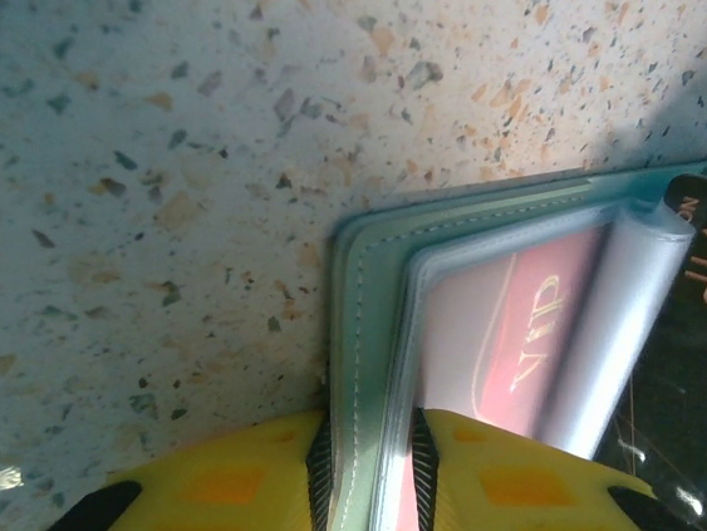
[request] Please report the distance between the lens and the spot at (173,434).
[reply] I'd say 7.5 centimetres.
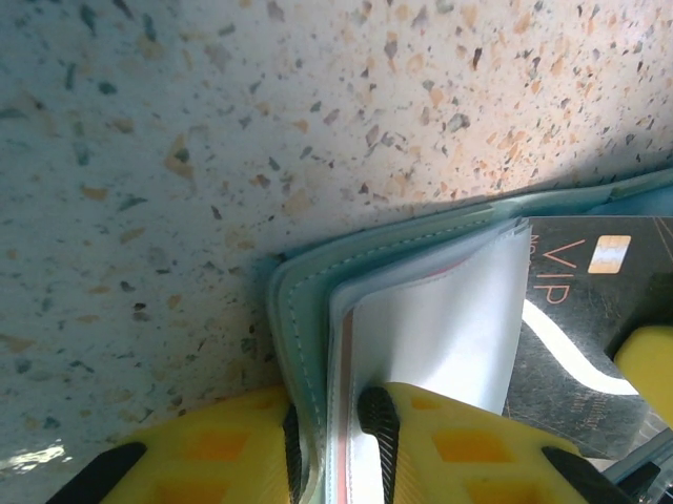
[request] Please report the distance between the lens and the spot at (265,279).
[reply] I'd say 7.4 centimetres.
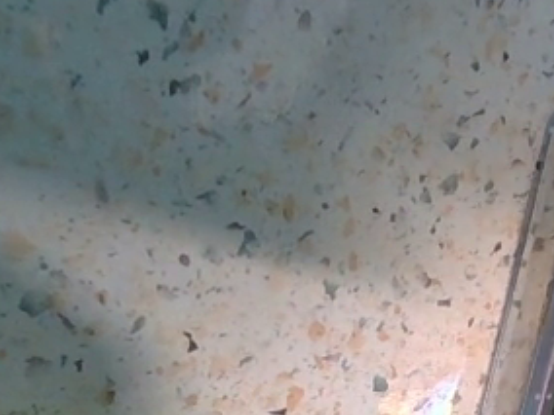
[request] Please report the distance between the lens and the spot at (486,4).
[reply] I'd say 11.2 centimetres.
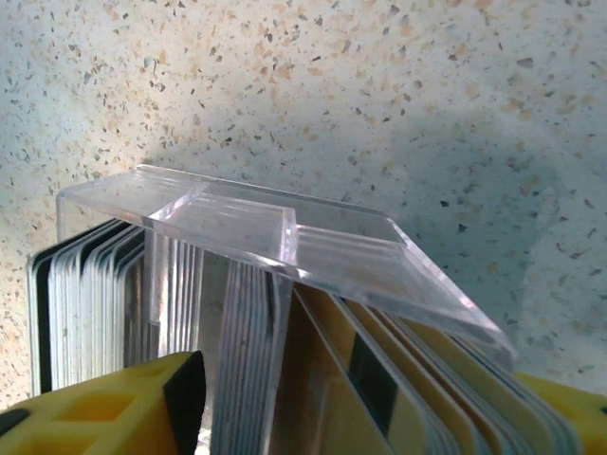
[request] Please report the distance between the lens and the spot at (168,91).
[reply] I'd say 12.6 centimetres.
